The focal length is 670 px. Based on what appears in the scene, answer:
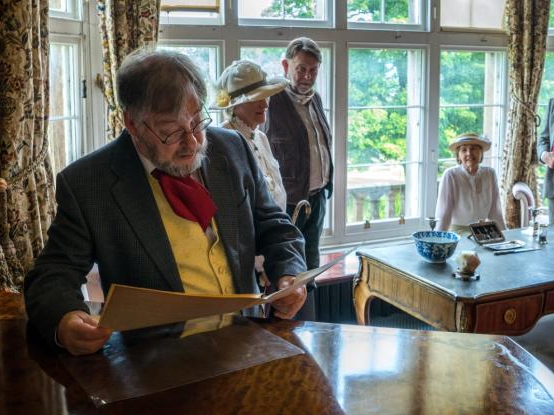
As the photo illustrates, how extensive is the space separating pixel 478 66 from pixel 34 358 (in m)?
4.27

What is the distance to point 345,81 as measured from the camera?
13.7 feet

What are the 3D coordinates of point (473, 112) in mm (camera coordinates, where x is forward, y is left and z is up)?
(4798, -1409, 683)

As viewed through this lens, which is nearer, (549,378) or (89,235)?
(549,378)

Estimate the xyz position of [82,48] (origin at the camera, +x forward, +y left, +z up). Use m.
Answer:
(3.31, 0.96, 0.79)

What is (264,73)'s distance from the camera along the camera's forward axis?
2897 mm

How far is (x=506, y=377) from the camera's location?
1024mm

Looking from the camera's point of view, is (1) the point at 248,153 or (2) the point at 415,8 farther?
(2) the point at 415,8

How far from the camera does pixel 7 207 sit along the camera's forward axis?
253 centimetres

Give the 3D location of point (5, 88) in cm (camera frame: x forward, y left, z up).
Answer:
(248, 101, 44)

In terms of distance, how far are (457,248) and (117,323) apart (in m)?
2.38

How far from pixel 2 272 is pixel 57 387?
1528mm

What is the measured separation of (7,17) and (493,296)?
2061 millimetres

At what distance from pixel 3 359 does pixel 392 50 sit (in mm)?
3680

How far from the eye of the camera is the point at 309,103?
344 cm

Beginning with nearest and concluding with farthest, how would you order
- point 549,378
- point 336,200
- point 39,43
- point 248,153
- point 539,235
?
point 549,378, point 248,153, point 39,43, point 539,235, point 336,200

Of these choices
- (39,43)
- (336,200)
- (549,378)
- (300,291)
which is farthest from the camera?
(336,200)

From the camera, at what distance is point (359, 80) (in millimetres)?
4272

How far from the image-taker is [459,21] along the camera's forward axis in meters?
4.58

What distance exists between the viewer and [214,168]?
162cm

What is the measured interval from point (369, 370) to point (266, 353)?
0.18 meters

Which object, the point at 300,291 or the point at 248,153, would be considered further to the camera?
the point at 248,153

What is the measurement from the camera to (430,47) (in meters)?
4.46
